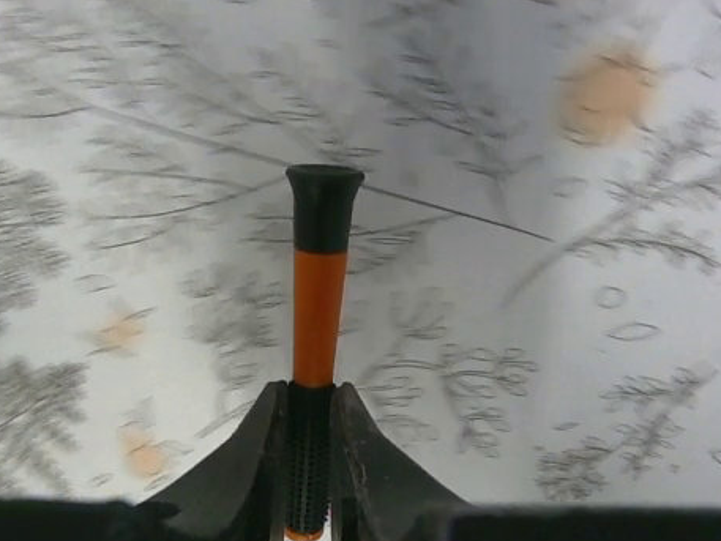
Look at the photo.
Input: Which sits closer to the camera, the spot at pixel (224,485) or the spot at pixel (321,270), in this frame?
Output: the spot at pixel (224,485)
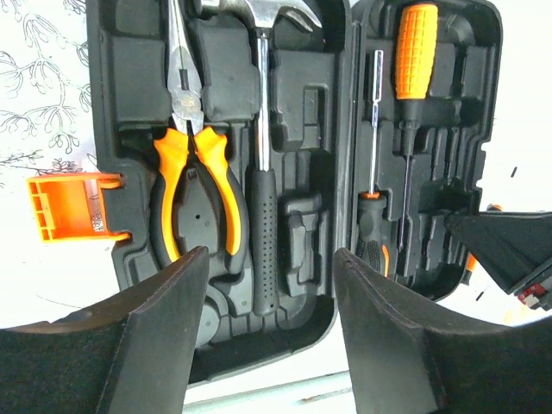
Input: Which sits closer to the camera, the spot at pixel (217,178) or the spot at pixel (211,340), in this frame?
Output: the spot at pixel (217,178)
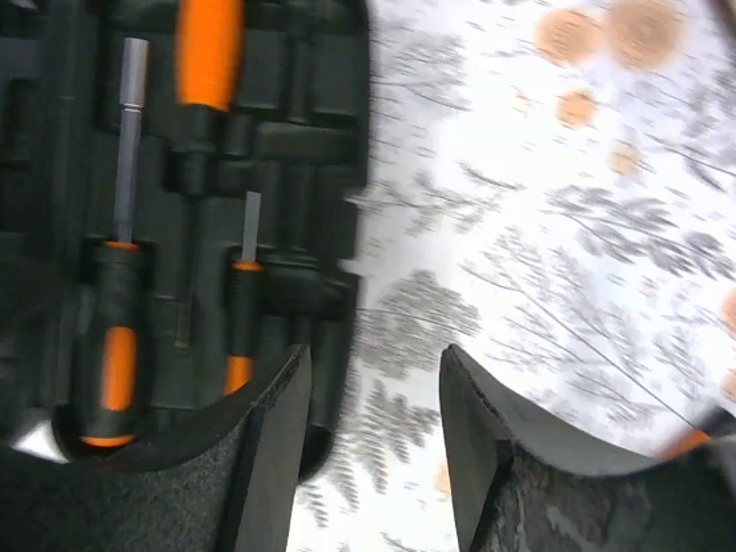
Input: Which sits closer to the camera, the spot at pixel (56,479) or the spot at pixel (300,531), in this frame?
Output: the spot at pixel (56,479)
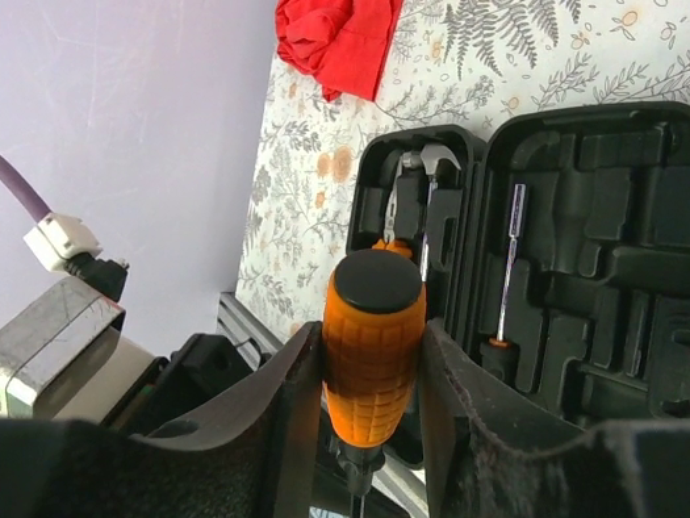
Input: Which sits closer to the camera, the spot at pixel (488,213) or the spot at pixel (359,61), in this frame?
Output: the spot at pixel (488,213)
